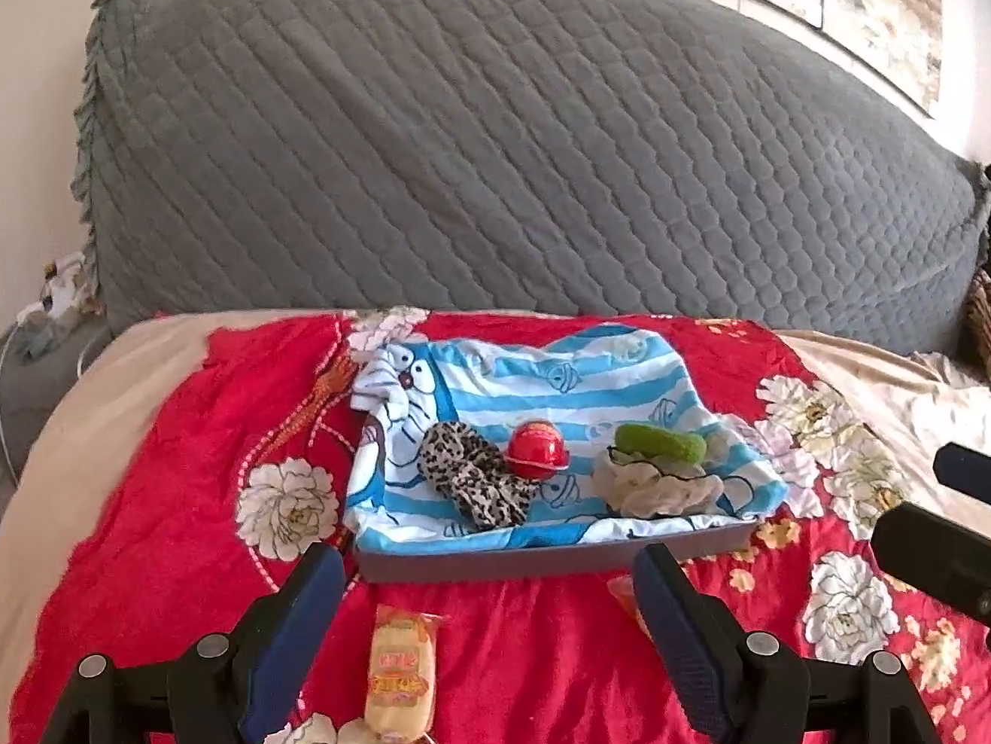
<question>Trading the positions of the beige scrunchie located at (655, 490) and the leopard scrunchie located at (474, 471), which of them, the beige scrunchie located at (655, 490) or the leopard scrunchie located at (474, 471), moves to the left?</question>
<answer>the beige scrunchie</answer>
<question>Numbering them 1 and 2 from the right in this photo, which gets number 1, the beige scrunchie located at (655, 490) or the leopard scrunchie located at (474, 471)?</question>
<answer>the beige scrunchie</answer>
